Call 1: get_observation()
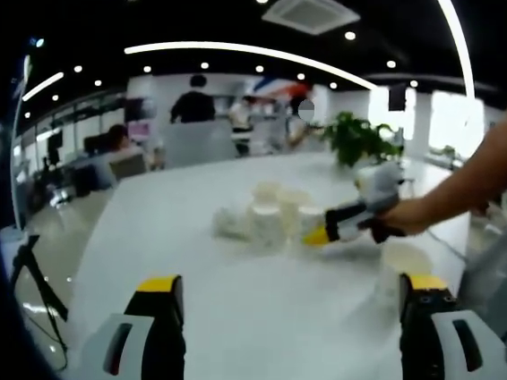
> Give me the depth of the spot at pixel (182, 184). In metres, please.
0.76
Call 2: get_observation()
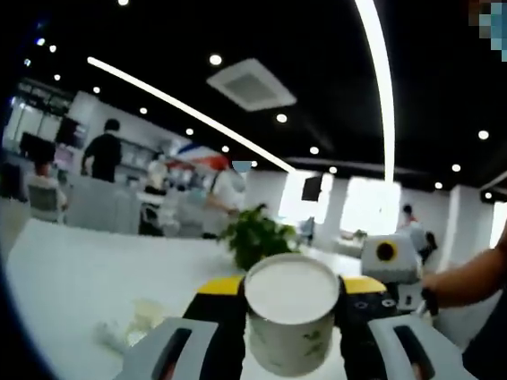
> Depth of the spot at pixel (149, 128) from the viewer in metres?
4.24
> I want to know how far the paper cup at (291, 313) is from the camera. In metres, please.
0.07
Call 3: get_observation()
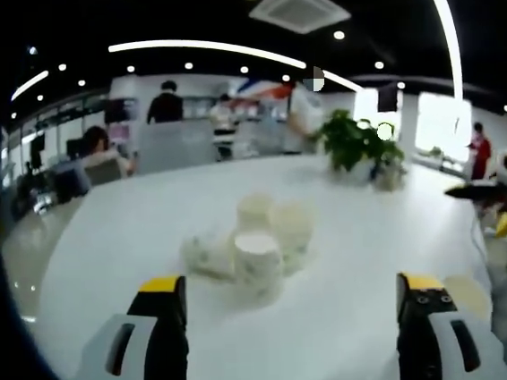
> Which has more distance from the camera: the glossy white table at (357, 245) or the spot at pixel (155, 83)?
spot at pixel (155, 83)
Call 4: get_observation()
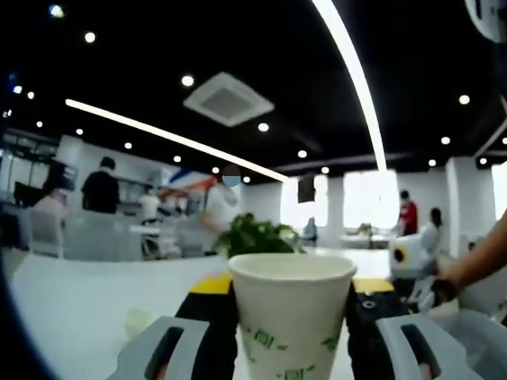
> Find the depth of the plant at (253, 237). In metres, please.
0.72
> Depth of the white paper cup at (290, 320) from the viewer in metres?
0.07
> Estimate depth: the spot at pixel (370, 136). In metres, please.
3.23
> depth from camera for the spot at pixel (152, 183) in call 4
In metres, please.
4.76
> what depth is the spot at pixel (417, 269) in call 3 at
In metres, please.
0.22
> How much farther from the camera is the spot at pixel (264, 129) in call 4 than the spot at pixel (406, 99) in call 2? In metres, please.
1.49
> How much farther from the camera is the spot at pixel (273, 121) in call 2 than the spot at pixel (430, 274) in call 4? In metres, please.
3.70
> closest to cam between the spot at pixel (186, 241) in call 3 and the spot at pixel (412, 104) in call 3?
spot at pixel (186, 241) in call 3
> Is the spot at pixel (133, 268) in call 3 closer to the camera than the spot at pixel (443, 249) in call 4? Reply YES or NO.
YES
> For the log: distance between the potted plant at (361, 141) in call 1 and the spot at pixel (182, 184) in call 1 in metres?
0.77
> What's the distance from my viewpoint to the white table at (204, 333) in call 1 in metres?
0.19
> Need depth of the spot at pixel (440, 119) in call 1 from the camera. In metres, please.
2.62
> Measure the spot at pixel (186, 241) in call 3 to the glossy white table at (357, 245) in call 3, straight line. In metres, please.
0.31
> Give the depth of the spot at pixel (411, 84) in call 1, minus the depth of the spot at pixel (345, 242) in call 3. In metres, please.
2.68
